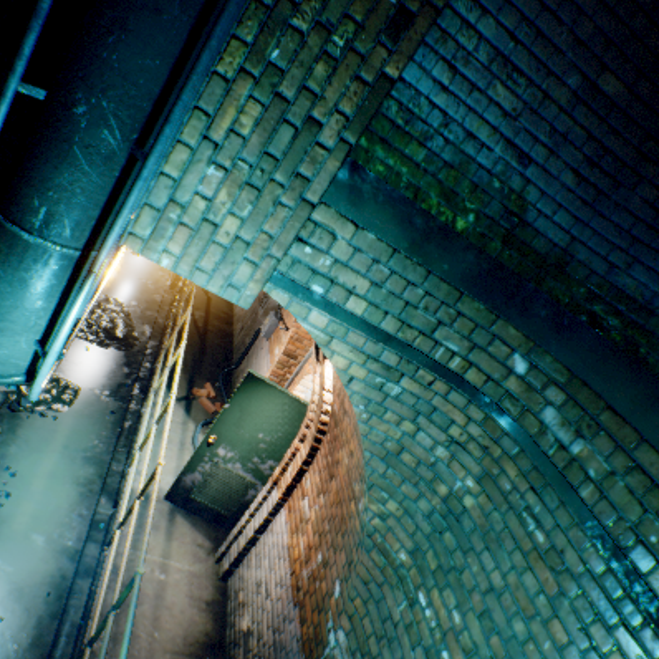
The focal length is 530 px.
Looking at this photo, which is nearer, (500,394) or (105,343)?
(500,394)

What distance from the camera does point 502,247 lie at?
313 centimetres

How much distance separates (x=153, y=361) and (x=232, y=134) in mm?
8695

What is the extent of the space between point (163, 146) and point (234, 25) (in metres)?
0.74

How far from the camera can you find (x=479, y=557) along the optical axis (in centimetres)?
322

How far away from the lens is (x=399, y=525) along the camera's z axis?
3.73 metres

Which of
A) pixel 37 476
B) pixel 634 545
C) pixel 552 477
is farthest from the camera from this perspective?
pixel 37 476

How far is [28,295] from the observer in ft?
7.32

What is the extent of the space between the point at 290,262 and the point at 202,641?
14.5ft

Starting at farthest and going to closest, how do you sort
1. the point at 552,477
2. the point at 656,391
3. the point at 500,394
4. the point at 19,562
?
the point at 19,562
the point at 500,394
the point at 552,477
the point at 656,391

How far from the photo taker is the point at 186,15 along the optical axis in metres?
1.88

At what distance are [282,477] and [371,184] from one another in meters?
3.90

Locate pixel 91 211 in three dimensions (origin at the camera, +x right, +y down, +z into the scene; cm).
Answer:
(-95, -47, 214)

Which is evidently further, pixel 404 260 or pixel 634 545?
pixel 404 260

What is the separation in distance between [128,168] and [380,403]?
6.99 ft

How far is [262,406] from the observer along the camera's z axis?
20.1 ft

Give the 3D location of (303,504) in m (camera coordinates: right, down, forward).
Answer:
(-0.26, 1.76, 5.32)

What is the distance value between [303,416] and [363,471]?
2.31 m

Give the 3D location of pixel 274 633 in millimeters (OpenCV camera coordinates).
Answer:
(-500, 2744, 4776)

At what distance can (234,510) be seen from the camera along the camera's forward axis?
663 cm

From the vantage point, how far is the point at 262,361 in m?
8.78

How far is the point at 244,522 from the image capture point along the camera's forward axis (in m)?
6.05
